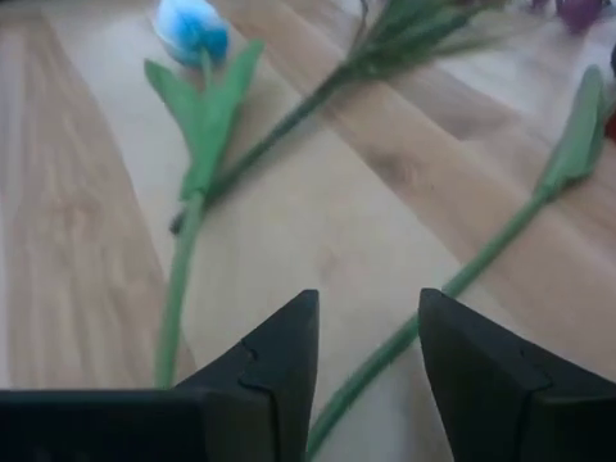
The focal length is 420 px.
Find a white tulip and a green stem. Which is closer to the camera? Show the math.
White tulip: pixel (190, 30), depth ≈ 21.0 cm
Green stem: pixel (483, 257), depth ≈ 13.9 cm
Depths: 13.9 < 21.0
Closer to the camera: green stem
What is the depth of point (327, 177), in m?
0.167
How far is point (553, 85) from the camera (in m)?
0.212
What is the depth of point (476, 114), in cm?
19.6
